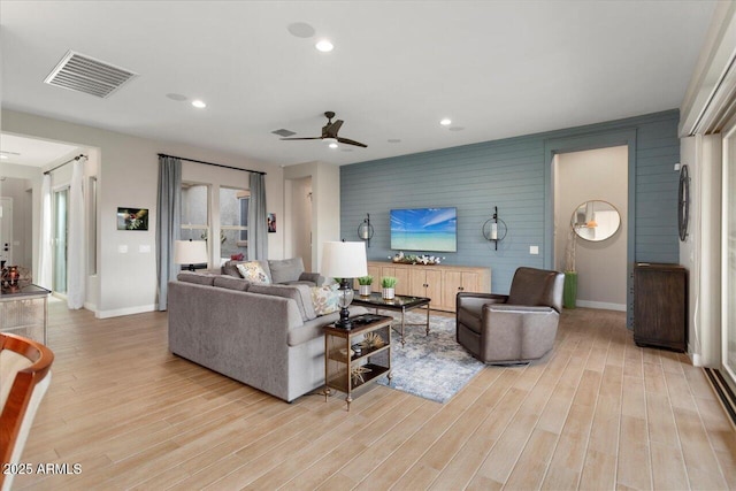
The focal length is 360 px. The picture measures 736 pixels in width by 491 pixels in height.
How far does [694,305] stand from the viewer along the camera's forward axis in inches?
148

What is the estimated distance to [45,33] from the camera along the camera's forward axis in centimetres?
302

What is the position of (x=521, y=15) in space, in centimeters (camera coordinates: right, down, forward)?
(116, -174, 275)

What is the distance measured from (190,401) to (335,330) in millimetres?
1291

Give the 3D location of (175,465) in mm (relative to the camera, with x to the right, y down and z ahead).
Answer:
(-1095, 1249, 2070)

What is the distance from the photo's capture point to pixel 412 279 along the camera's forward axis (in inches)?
264

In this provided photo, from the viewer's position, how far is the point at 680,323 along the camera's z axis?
405 cm

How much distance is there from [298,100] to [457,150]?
334cm

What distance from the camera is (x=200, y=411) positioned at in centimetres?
272

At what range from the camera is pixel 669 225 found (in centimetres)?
482

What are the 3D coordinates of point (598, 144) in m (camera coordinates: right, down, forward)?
(3.40, -1.49, 5.37)

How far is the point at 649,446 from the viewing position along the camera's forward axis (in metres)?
2.25

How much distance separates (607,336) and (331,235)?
5.56 m

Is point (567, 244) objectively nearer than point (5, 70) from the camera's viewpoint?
No

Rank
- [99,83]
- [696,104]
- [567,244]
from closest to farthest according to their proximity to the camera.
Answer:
[696,104] → [99,83] → [567,244]

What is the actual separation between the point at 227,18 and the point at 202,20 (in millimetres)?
196

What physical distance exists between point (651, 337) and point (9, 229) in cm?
1220

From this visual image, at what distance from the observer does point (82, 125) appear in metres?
5.51

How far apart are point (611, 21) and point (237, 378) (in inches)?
166

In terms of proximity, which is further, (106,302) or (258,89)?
(106,302)

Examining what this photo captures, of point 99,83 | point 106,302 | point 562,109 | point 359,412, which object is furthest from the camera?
point 106,302

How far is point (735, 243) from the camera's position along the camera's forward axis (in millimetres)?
3305

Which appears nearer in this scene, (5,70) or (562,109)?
(5,70)
